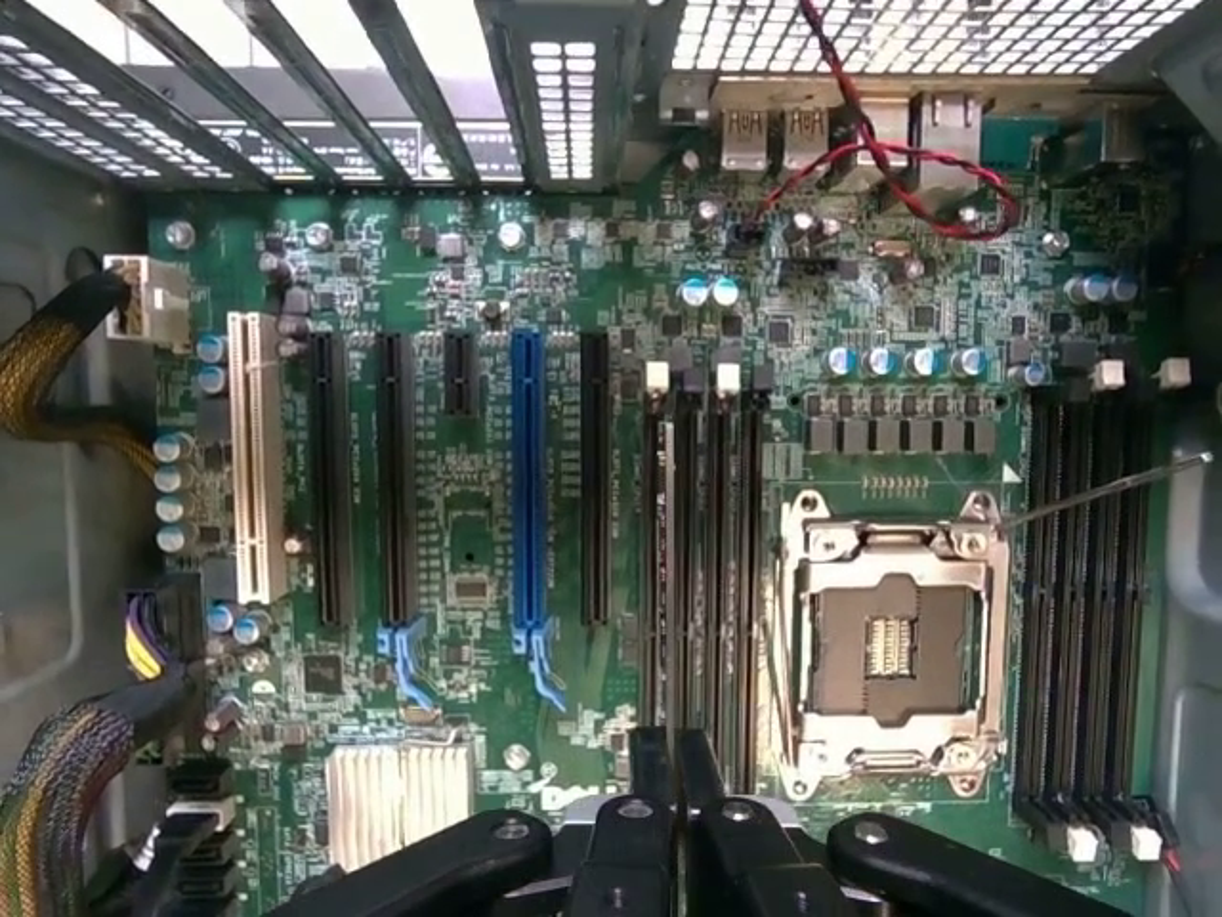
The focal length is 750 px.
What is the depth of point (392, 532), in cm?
22.6
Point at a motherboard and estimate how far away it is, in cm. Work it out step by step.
Location: (537, 476)
Endpoints: (164, 520), (1162, 516)
Apparent span = sqrt((1162 - 164)^2 + (520 - 516)^2) = 998 px
Physical span ≈ 31.8 cm
Distance = focal length * physical span / apparent span = 750 * 31.8 / 998 = 23.9 cm
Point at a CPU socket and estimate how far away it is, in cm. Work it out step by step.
Location: (888, 648)
Endpoints: (890, 524), (890, 772)
Apparent span = 772 - 524 = 248 px
Physical span ≈ 8.2 cm
Distance = focal length * physical span / apparent span = 750 * 8.2 / 248 = 24.8 cm
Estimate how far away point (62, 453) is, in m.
0.202
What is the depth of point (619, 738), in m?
0.244
